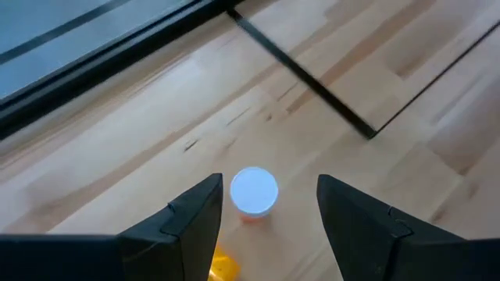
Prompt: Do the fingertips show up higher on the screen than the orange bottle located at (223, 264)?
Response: yes

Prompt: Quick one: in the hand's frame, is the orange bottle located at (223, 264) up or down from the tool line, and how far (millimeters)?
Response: down: 79 mm

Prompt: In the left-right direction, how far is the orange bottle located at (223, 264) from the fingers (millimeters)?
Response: left: 29 mm

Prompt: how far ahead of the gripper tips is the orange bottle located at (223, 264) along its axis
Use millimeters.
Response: approx. 34 mm

